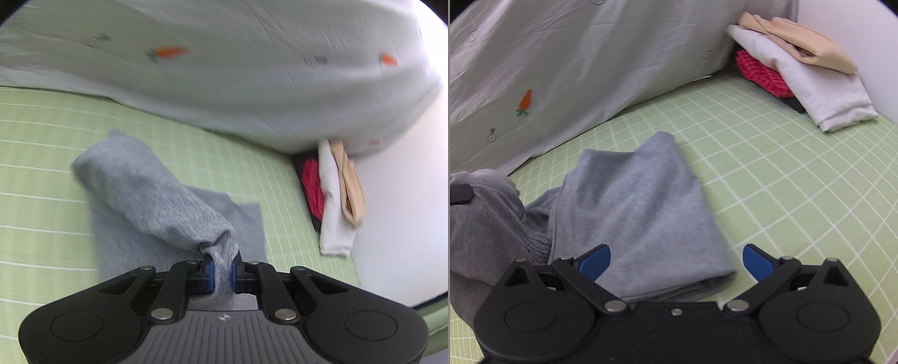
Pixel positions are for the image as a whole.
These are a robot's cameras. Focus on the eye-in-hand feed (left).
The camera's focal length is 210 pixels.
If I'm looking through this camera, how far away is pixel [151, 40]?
25.4 cm

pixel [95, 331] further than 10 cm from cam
No

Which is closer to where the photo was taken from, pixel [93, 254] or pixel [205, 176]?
Pixel [93, 254]

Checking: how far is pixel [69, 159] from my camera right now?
25.8 cm

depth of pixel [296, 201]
59.2 cm

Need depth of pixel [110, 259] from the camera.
22.6 cm

